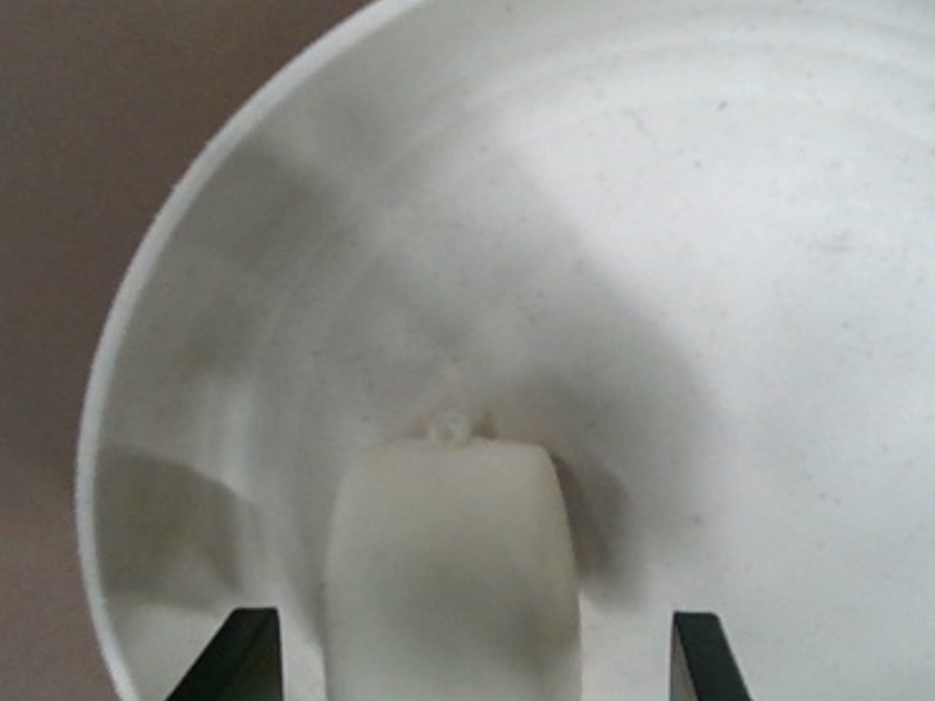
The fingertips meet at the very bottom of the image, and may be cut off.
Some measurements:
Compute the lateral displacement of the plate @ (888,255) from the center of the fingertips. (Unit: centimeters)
right 6.6
